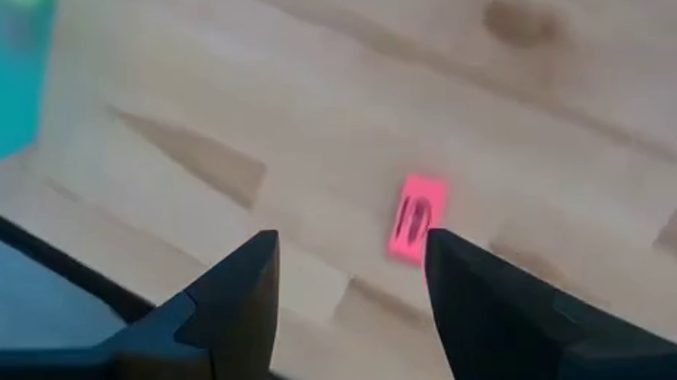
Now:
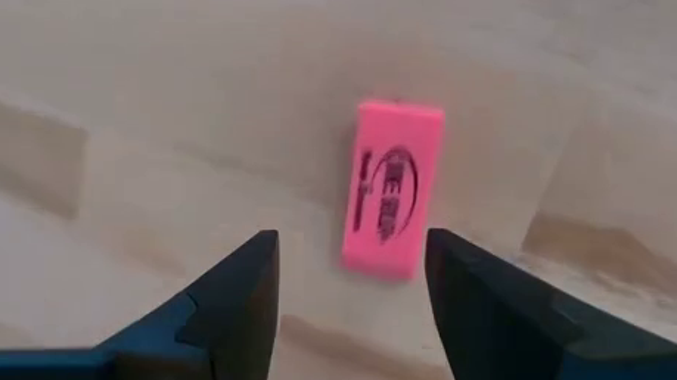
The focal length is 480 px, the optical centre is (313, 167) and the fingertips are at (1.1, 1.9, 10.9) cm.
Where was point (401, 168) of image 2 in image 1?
[423, 207]
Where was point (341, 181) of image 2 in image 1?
[392, 211]
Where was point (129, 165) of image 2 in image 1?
[285, 186]
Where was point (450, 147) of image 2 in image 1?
[449, 201]
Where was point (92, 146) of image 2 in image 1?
[268, 174]
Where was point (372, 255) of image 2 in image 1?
[404, 251]
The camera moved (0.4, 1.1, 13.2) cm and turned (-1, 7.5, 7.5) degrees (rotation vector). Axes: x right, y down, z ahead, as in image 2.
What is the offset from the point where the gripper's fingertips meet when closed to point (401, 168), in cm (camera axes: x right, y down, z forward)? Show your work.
In image 1: (423, 207)
Lens distortion: small
With the camera's turn undone = (423, 207) rotated by (1, -7.5, -7.5) degrees = (362, 188)
Disparity in x = 362 - 401 = -39 px
Pixels from centre = 362 - 313 = 49 px
Depth = (focal length * move right - pixels from centre * move ahead) / disparity = (480 * 0.4 - 49 * 13.2) / (-39) = (192 - 646.8) / (-39) = -454.8 / (-39) = 11.7 cm
Right of the camera = (x - centre x) * depth / focal length = (401 - 313) * 11.7 / 480 = 2.1 cm
Down from the camera = (y - centre y) * depth / focal length = (168 - 167) * 11.7 / 480 = 0.0 cm
Offset = (right, down, depth) - fingertips = (2.1, 0.0, 11.7) - (1.1, 1.9, 10.9) = (1.0, -1.9, 0.8) cm
Between the fingers? maybe
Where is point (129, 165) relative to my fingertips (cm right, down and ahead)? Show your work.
In image 1: (285, 186)
Lens distortion: small
With the camera's turn undone = (285, 186) rotated by (1, -7.5, -7.5) degrees = (224, 186)
Disparity in x = 224 - 129 = 95 px
Pixels from centre = 224 - 313 = -89 px
Depth = (focal length * move right - pixels from centre * move ahead) / disparity = (480 * 0.4 - (-89) * 13.2) / 95 = (192 - (-1174.8)) / 95 = 1366.8 / 95 = 14.4 cm
Right of the camera = (x - centre x) * depth / focal length = (129 - 313) * 14.4 / 480 = -5.5 cm
Down from the camera = (y - centre y) * depth / focal length = (165 - 167) * 14.4 / 480 = -0.1 cm
Offset = (right, down, depth) - fingertips = (-5.5, -0.1, 14.4) - (1.1, 1.9, 10.9) = (-6.6, -2.0, 3.5) cm
Between the fingers? no
